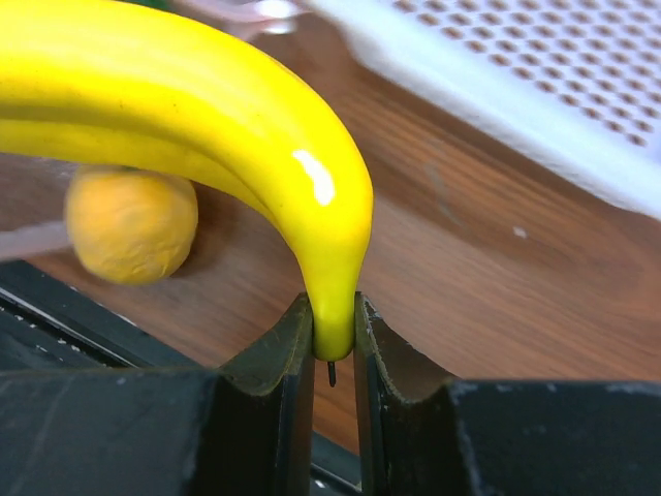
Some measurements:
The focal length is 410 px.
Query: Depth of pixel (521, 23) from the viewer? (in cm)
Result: 23.4
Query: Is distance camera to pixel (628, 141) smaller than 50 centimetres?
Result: yes
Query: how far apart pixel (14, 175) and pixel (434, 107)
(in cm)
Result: 24.0
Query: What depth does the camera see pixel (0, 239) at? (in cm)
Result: 22.3
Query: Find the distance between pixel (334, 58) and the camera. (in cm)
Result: 23.4
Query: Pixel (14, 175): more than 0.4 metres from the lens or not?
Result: no
